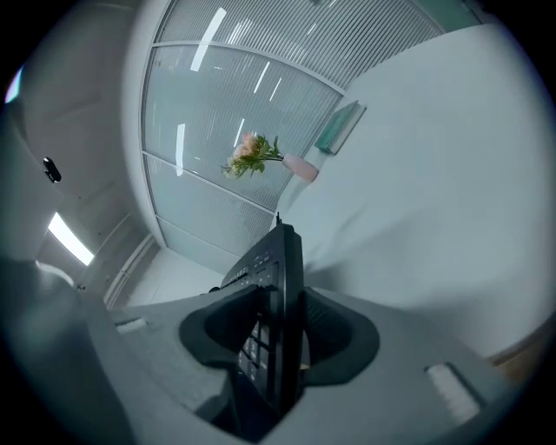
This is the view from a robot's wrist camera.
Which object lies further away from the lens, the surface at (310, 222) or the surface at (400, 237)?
the surface at (310, 222)

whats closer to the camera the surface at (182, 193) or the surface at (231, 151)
the surface at (231, 151)

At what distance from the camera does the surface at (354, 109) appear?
about 25.6 cm

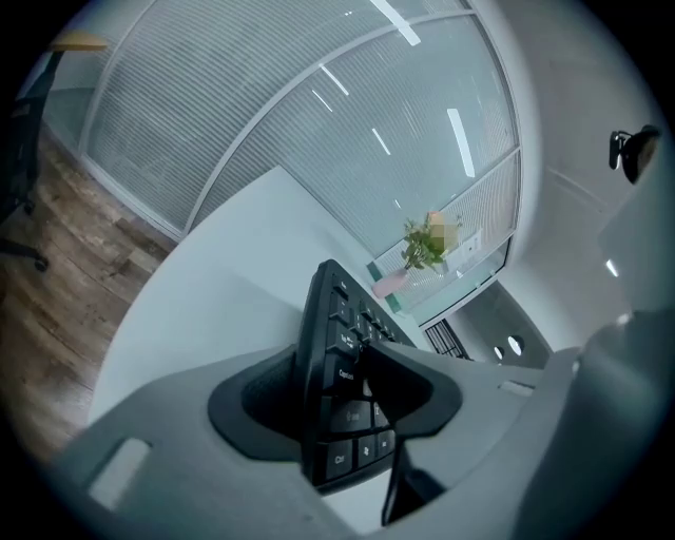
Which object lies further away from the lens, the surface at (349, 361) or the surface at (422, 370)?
the surface at (349, 361)

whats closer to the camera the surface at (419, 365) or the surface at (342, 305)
the surface at (419, 365)

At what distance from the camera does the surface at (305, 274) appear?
about 22.8 cm

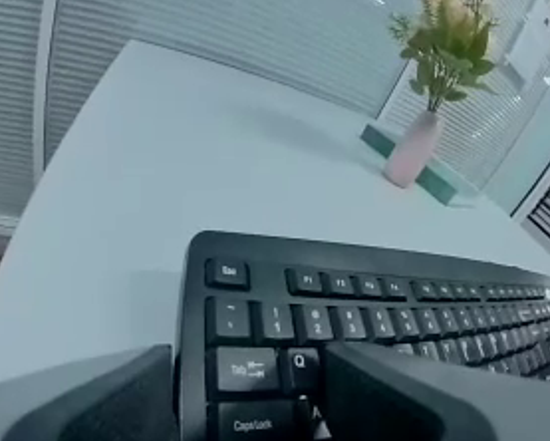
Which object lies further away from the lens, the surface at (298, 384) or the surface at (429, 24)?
the surface at (429, 24)

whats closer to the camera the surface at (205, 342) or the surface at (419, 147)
the surface at (205, 342)

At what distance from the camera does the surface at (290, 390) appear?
about 9.8 cm

